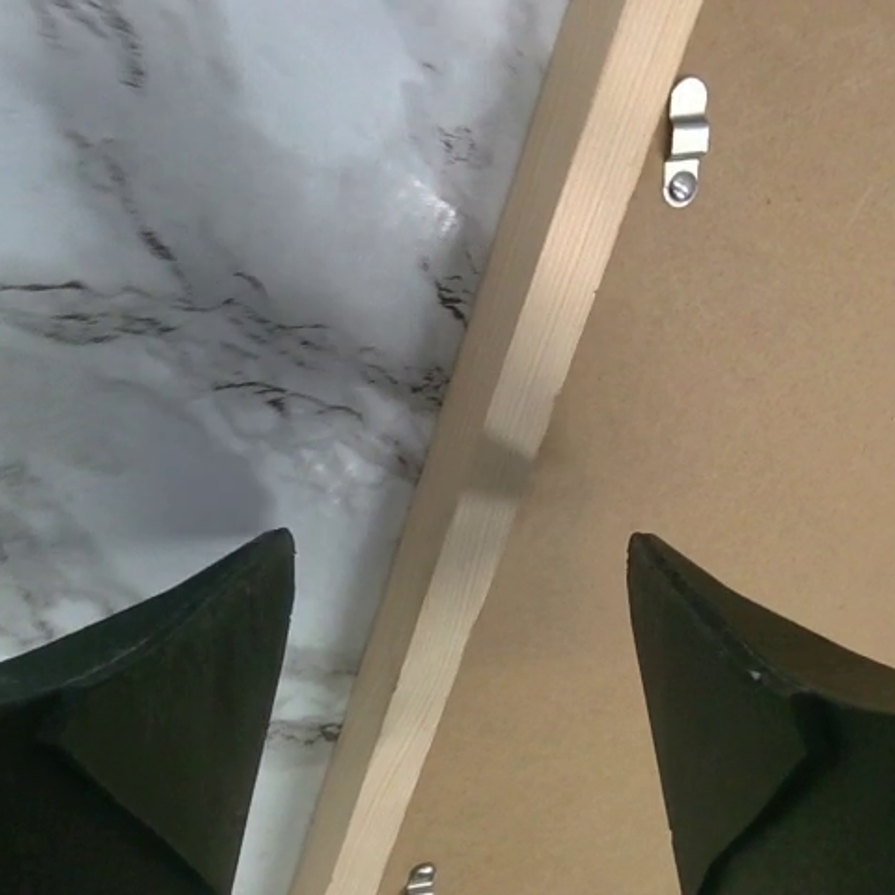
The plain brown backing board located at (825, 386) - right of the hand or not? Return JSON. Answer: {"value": true}
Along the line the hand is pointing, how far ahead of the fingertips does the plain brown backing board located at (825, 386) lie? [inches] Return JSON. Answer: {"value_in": 2.4}
